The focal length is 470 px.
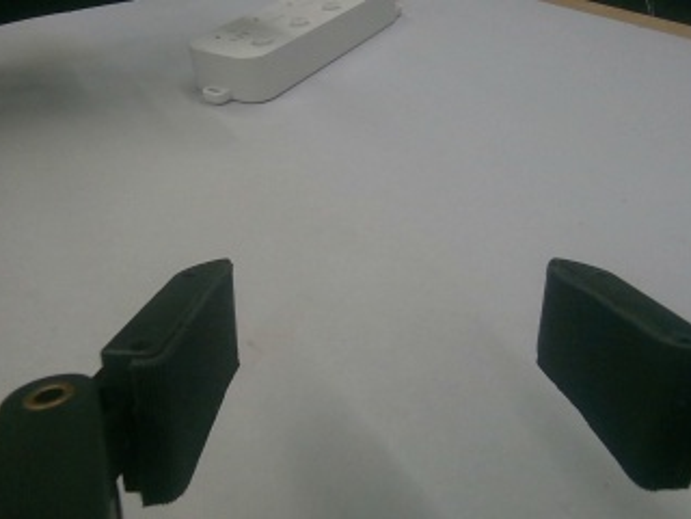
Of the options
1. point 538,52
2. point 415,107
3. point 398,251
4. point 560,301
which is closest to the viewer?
point 560,301

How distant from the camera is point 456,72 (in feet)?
1.13

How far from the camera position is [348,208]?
0.759 ft

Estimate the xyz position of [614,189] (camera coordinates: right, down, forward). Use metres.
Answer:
(0.135, -0.035, 0.237)

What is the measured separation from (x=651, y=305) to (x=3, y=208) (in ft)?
0.92

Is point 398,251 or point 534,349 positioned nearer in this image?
point 534,349

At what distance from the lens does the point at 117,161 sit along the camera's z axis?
26.9 cm

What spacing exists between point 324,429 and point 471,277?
88 millimetres

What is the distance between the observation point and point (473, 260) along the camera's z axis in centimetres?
20.4

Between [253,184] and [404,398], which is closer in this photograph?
[404,398]

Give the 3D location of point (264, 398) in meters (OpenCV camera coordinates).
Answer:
(-0.027, 0.047, 0.158)

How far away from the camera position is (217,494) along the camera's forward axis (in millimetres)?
136

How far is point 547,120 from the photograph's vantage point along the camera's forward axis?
0.946 ft

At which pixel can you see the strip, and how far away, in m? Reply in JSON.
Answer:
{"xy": [299, 33], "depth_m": 0.326}

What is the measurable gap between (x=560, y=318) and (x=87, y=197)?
236 mm

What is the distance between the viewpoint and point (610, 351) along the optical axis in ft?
0.28

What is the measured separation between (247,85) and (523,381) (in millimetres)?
250

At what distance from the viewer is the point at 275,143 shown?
27.8 centimetres
